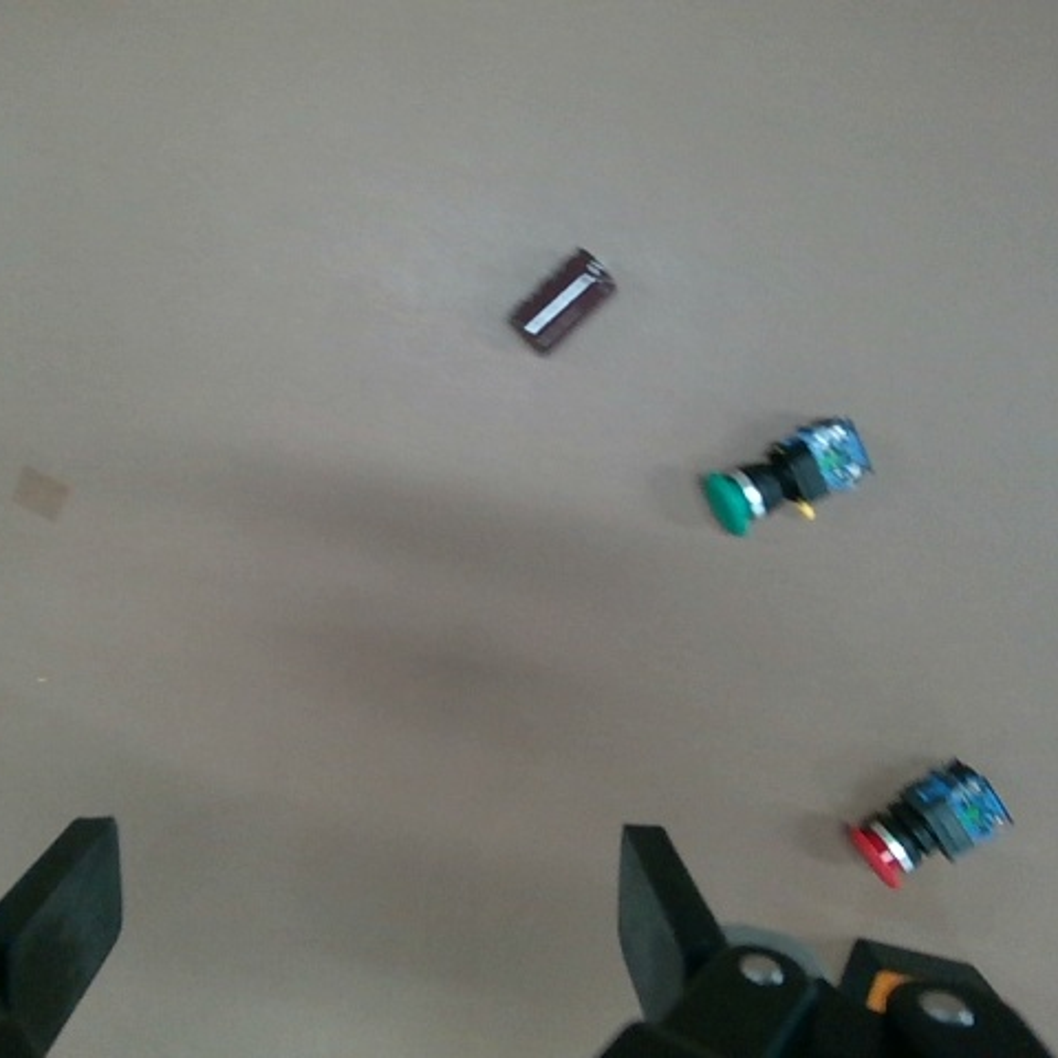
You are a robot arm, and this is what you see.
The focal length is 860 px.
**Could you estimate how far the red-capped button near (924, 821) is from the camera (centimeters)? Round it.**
The camera is 48 cm from the red-capped button near (924, 821).

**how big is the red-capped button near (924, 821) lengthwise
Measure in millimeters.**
My estimate is 80 mm.

